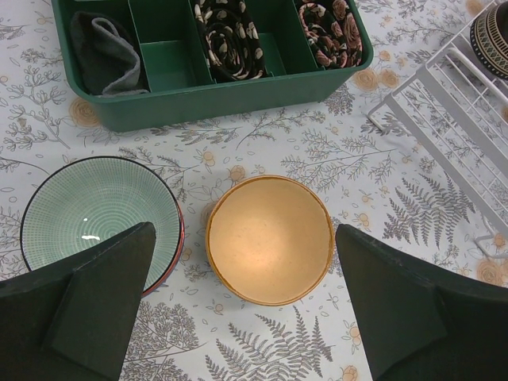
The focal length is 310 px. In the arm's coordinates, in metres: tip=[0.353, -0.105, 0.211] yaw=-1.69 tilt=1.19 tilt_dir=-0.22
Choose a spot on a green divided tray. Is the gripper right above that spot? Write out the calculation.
Green divided tray: pixel (186, 94)
Going straight down, the gripper lands at: (210, 254)
Offset right in the image: about -0.030 m
Offset up in the image: about 0.140 m
Image right, in the arm's axes = (cos(yaw), sin(yaw)) = (cos(-1.69), sin(-1.69)) = (-0.119, -0.993)
Image up, in the arm's axes = (-sin(yaw), cos(yaw)) = (0.993, -0.119)
Move = offset right * image right + offset up * image up = -0.030 * (-0.119, -0.993) + 0.140 * (0.993, -0.119) = (0.143, 0.013) m
New position = tip + move = (0.353, -0.105) + (0.143, 0.013) = (0.496, -0.092) m
Length of the move = sqrt(0.143^2 + 0.013^2) = 0.144 m
Lined up (within 0.02 m)? 0.144 >= 0.02, so no
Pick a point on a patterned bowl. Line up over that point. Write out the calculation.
Patterned bowl: pixel (98, 196)
Going straight down, the gripper lands at: (210, 254)
Offset right in the image: about -0.095 m
Offset up in the image: about 0.047 m
Image right, in the arm's axes = (cos(yaw), sin(yaw)) = (cos(-1.69), sin(-1.69)) = (-0.119, -0.993)
Image up, in the arm's axes = (-sin(yaw), cos(yaw)) = (0.993, -0.119)
Move = offset right * image right + offset up * image up = -0.095 * (-0.119, -0.993) + 0.047 * (0.993, -0.119) = (0.058, 0.089) m
New position = tip + move = (0.353, -0.105) + (0.058, 0.089) = (0.411, -0.016) m
Length of the move = sqrt(0.058^2 + 0.089^2) = 0.106 m
Lined up before moving (within 0.02 m)? 0.106 >= 0.02, so no
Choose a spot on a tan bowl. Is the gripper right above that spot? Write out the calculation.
Tan bowl: pixel (271, 229)
Going straight down, the gripper lands at: (210, 254)
Offset right in the image: about 0.067 m
Offset up in the image: about 0.031 m
Image right, in the arm's axes = (cos(yaw), sin(yaw)) = (cos(-1.69), sin(-1.69)) = (-0.119, -0.993)
Image up, in the arm's axes = (-sin(yaw), cos(yaw)) = (0.993, -0.119)
Move = offset right * image right + offset up * image up = 0.067 * (-0.119, -0.993) + 0.031 * (0.993, -0.119) = (0.023, -0.070) m
New position = tip + move = (0.353, -0.105) + (0.023, -0.070) = (0.376, -0.175) m
Length of the move = sqrt(0.023^2 + (-0.070)^2) = 0.074 m
Lined up (within 0.02 m)? 0.074 >= 0.02, so no
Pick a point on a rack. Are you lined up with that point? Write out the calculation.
Rack: pixel (452, 103)
Going straight down, the gripper lands at: (210, 254)
Offset right in the image: about 0.238 m
Offset up in the image: about 0.156 m
Image right, in the arm's axes = (cos(yaw), sin(yaw)) = (cos(-1.69), sin(-1.69)) = (-0.119, -0.993)
Image up, in the arm's axes = (-sin(yaw), cos(yaw)) = (0.993, -0.119)
Move = offset right * image right + offset up * image up = 0.238 * (-0.119, -0.993) + 0.156 * (0.993, -0.119) = (0.127, -0.255) m
New position = tip + move = (0.353, -0.105) + (0.127, -0.255) = (0.480, -0.360) m
Length of the move = sqrt(0.127^2 + (-0.255)^2) = 0.285 m
Lined up (within 0.02 m)? 0.285 >= 0.02, so no
